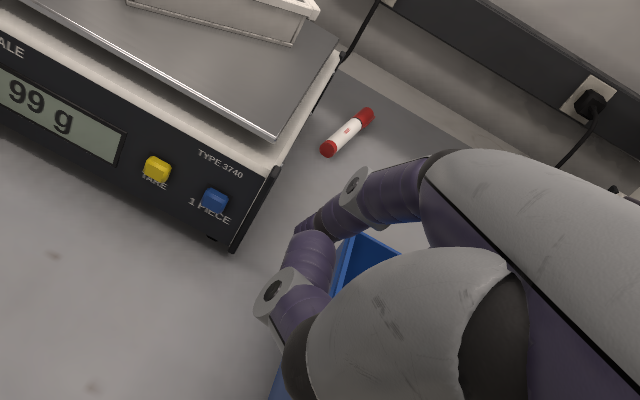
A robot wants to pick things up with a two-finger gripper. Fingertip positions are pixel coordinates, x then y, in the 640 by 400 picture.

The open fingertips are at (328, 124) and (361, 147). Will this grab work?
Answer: Yes

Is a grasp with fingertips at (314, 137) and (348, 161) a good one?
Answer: No

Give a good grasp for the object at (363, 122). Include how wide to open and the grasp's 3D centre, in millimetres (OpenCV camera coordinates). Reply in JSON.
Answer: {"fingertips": [[335, 124], [360, 143]], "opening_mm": 37, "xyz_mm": [32, -76, 600]}

